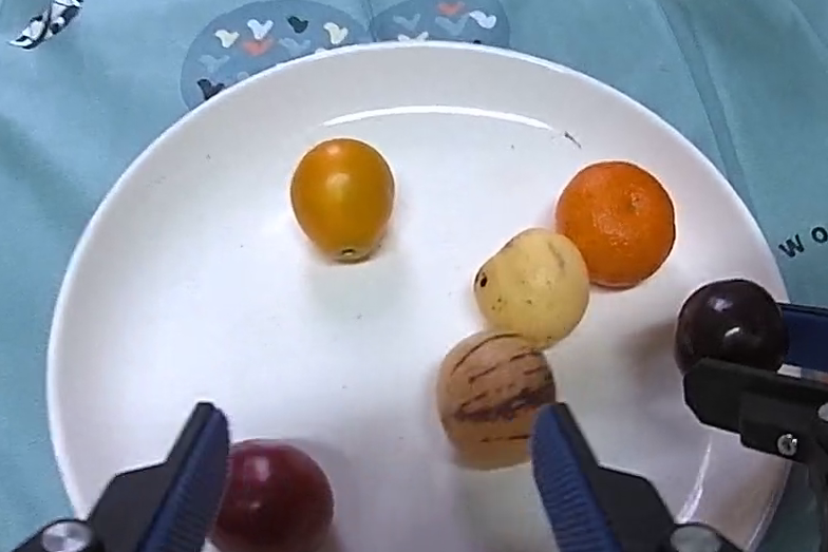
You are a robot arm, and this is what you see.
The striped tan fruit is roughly 3 centimeters across.
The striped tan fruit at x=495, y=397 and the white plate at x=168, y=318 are 12 centimeters apart.
